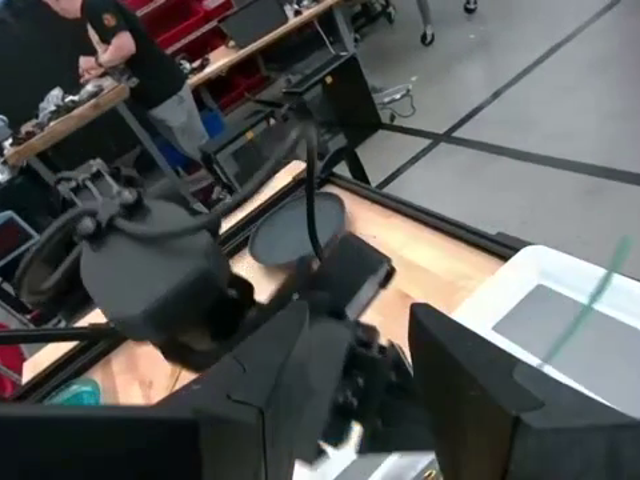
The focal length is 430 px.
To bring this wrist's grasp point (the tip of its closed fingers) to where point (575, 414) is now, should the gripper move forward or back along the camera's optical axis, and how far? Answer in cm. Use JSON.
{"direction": "back", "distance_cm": 5.2}

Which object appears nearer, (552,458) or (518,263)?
(552,458)

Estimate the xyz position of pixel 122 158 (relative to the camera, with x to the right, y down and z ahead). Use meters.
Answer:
(-1.311, -0.542, 2.845)

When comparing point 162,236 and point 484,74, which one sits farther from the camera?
point 484,74

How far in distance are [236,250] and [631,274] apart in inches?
51.51

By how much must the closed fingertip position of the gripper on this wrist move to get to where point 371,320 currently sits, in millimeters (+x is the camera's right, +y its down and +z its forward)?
(59, 90, 473)

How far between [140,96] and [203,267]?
2549 mm

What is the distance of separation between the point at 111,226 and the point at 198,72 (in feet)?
10.02

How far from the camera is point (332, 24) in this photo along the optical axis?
3.36 m

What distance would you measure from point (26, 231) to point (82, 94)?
2.698 feet

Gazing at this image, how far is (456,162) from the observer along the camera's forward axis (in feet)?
7.54

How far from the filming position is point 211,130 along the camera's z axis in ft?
9.70

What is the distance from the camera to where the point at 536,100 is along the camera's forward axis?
240.1 cm

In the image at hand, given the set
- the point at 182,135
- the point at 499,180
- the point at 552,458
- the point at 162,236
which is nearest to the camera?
the point at 552,458

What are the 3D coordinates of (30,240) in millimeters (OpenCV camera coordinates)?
(-1561, 4, 2299)

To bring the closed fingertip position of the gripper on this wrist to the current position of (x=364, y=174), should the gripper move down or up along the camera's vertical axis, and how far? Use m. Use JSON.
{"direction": "up", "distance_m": 0.162}

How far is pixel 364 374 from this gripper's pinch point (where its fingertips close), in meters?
0.11

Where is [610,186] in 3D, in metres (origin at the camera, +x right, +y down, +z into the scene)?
(1.166, -0.217, 1.727)

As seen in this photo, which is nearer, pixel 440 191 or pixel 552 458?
pixel 552 458

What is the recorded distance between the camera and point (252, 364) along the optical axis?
2.74 inches

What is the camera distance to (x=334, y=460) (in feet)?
1.43

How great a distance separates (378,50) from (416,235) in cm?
395.6

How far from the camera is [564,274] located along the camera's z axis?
47.5 cm

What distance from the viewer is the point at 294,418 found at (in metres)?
0.08

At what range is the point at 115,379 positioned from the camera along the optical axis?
0.72m

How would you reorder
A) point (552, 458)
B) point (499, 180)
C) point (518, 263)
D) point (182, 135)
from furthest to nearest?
point (182, 135) → point (499, 180) → point (518, 263) → point (552, 458)

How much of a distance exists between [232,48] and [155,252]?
10.691 ft
